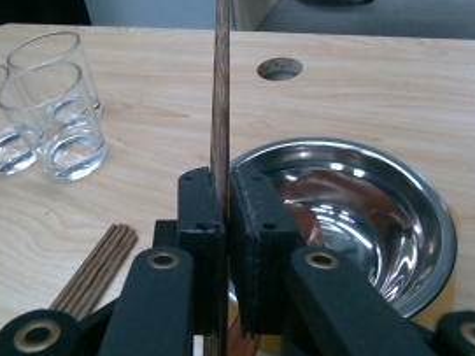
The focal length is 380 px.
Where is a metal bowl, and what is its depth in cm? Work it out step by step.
Pixel: (379, 207)
Edge pixels: (289, 139), (447, 277)
Size in the image = sqrt((447 - 289)^2 + (277 - 139)^2) = 210 px
Physical size ≈ 12.1 cm
Distance = focal length * physical size / size in the image = 380 * 12.1 / 210 = 21.9 cm
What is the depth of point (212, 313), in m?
0.079
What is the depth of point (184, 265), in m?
0.069
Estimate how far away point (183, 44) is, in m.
0.505
